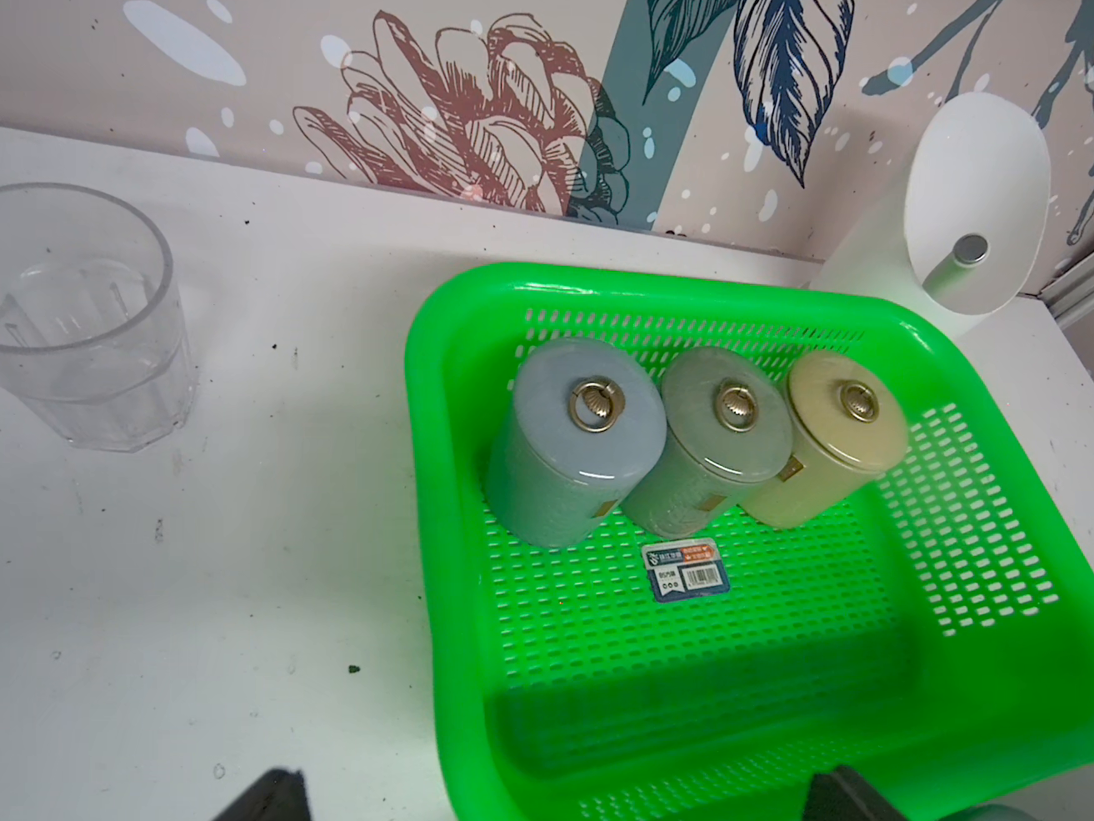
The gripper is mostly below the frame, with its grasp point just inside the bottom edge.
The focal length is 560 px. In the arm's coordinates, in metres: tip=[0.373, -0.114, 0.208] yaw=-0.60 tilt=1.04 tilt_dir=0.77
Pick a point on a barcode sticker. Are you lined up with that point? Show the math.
Barcode sticker: pixel (683, 563)
Where the gripper would land if it went straight down: (461, 806)
Offset right in the image ~ 0.144 m
Offset up in the image ~ 0.128 m
Image right, in the arm's axes = (cos(yaw), sin(yaw)) = (cos(-0.60), sin(-0.60)) = (0.825, -0.565)
Image up, in the arm's axes = (-sin(yaw), cos(yaw)) = (0.565, 0.825)
Move = offset right * image right + offset up * image up = 0.144 * (0.825, -0.565) + 0.128 * (0.565, 0.825) = (0.191, 0.024) m
Target = tip + move = (0.373, -0.114) + (0.191, 0.024) = (0.564, -0.090) m
Distance to move = sqrt(0.191**2 + 0.024**2) = 0.193 m
Lined up (within 0.02 m)? 0.193 >= 0.02, so no
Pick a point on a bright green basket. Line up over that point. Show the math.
Bright green basket: pixel (911, 643)
Where the gripper would land if it went straight down: (461, 806)
Offset right in the image ~ 0.312 m
Offset up in the image ~ 0.093 m
Image right, in the arm's axes = (cos(yaw), sin(yaw)) = (cos(-0.60), sin(-0.60)) = (0.825, -0.565)
Image up, in the arm's axes = (-sin(yaw), cos(yaw)) = (0.565, 0.825)
Move = offset right * image right + offset up * image up = 0.312 * (0.825, -0.565) + 0.093 * (0.565, 0.825) = (0.310, -0.100) m
Target = tip + move = (0.373, -0.114) + (0.310, -0.100) = (0.683, -0.214) m
Distance to move = sqrt(0.310**2 + (-0.100)**2) = 0.326 m
Lined up already (within 0.02 m)? 0.326 >= 0.02, so no
